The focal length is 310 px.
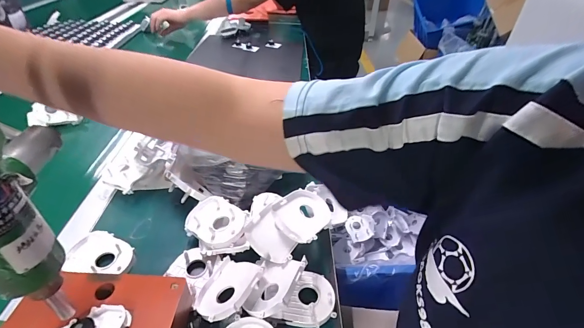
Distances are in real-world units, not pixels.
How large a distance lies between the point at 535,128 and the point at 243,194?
14.61 inches

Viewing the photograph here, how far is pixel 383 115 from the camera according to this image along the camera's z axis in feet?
0.721

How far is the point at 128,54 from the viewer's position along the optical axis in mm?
264

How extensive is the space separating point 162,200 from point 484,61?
0.461 m

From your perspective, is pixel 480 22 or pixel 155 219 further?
pixel 480 22

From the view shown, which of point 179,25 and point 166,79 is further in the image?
point 179,25

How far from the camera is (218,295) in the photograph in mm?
361

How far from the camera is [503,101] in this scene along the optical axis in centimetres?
18.1

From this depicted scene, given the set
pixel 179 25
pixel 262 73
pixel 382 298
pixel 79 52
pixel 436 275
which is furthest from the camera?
pixel 262 73

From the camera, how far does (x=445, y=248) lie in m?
0.208

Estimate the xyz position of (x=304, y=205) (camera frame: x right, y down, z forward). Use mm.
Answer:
(18, 60, 438)

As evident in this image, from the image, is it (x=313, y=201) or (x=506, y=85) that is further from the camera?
(x=313, y=201)

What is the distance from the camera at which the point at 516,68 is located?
0.598ft

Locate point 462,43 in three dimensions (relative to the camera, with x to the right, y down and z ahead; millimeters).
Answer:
(801, -563, 1446)

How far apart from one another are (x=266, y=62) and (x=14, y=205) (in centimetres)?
102.9

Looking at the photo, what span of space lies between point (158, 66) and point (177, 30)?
95.4 cm

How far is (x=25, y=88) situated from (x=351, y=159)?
268 mm

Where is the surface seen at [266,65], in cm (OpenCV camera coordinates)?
(-9.3, -36.4, 113.8)

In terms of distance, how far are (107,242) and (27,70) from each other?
0.260 metres

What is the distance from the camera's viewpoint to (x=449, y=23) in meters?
1.675

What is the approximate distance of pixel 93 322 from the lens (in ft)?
0.916

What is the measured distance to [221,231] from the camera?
0.412 meters

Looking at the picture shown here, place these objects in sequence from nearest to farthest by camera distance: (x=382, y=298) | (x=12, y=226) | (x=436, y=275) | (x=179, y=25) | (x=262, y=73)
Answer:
(x=12, y=226) → (x=436, y=275) → (x=382, y=298) → (x=179, y=25) → (x=262, y=73)
